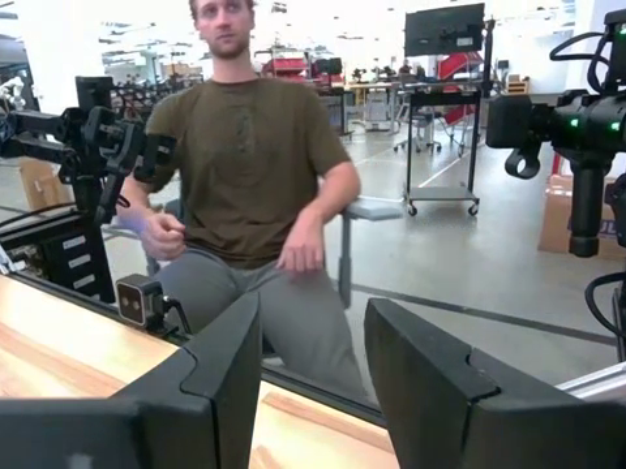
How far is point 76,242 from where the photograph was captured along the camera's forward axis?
0.791m

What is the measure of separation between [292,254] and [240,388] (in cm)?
65.9

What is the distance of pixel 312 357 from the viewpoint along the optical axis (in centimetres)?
71.9

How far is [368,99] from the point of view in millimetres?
4709

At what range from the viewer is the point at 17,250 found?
70.6cm

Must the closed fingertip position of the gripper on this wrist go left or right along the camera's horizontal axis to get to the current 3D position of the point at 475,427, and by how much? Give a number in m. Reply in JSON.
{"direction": "right", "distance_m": 0.022}

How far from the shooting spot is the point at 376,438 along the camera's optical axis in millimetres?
301

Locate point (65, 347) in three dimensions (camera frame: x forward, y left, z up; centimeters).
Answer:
(41.3, 25.6, -11.7)

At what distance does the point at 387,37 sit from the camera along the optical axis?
436.3cm

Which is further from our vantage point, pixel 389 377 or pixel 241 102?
pixel 241 102

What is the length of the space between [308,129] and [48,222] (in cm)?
54.3

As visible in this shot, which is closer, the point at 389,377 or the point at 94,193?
the point at 389,377

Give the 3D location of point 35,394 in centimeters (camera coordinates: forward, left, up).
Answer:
(34.7, 24.4, -14.1)

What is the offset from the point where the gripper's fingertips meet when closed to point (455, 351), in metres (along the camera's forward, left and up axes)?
(-0.034, -0.025, 0.000)

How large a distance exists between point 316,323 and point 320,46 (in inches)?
166.29

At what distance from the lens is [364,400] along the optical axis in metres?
0.339

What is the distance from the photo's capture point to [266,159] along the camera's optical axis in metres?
0.848

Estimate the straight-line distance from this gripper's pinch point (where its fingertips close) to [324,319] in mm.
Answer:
646

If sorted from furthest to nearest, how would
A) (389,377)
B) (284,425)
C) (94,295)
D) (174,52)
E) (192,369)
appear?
(174,52) > (94,295) > (284,425) > (389,377) > (192,369)

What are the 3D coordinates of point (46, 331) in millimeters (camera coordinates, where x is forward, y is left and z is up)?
(443, 298, -109)

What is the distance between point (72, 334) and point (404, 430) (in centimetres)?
45.8

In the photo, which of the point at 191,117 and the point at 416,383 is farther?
the point at 191,117

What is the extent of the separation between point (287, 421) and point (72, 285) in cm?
65.0

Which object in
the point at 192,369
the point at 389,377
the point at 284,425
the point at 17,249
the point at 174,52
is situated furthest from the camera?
the point at 174,52

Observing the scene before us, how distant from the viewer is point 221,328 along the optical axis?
0.082m

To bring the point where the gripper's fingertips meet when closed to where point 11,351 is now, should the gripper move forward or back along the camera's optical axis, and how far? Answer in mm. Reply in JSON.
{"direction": "forward", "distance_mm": 297}

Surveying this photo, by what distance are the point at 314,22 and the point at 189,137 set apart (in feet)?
13.109
